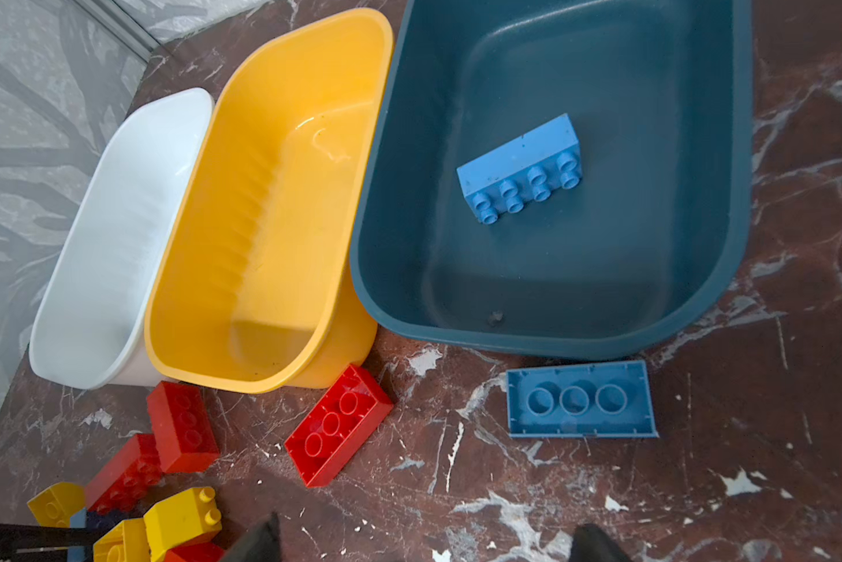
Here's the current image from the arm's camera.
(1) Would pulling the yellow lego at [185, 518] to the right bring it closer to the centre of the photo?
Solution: yes
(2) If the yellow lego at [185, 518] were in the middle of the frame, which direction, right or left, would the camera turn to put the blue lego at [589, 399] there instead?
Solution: right
